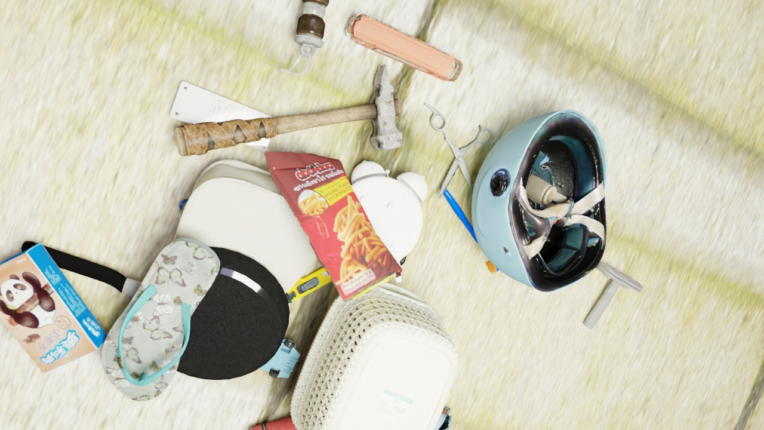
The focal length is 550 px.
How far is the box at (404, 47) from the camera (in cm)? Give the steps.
Edges: (347, 23), (460, 72)
True size across the line of sight ~ 18.0 cm
Size in the image = sqrt((460 - 347)**2 + (72 - 23)**2) = 123 px
Distance from the camera = focal length * true size / size in the image = 550 * 18.0 / 123 = 80.5 cm
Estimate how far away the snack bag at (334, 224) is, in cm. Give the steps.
Edges: (279, 151), (360, 293)
True size across the line of sight ~ 21.3 cm
Size in the image = sqrt((360 - 279)**2 + (293 - 151)**2) = 163 px
Distance from the camera = focal length * true size / size in the image = 550 * 21.3 / 163 = 71.9 cm
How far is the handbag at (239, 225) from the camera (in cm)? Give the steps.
Edges: (187, 199), (318, 264)
True size across the line of sight ~ 20.3 cm
Size in the image = sqrt((318 - 187)**2 + (264 - 199)**2) = 146 px
Distance from the camera = focal length * true size / size in the image = 550 * 20.3 / 146 = 76.5 cm
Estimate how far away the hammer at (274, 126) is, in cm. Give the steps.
Edges: (178, 153), (393, 90)
True size across the line of sight ~ 31.1 cm
Size in the image = sqrt((393 - 178)**2 + (153 - 90)**2) = 224 px
Distance from the camera = focal length * true size / size in the image = 550 * 31.1 / 224 = 76.4 cm
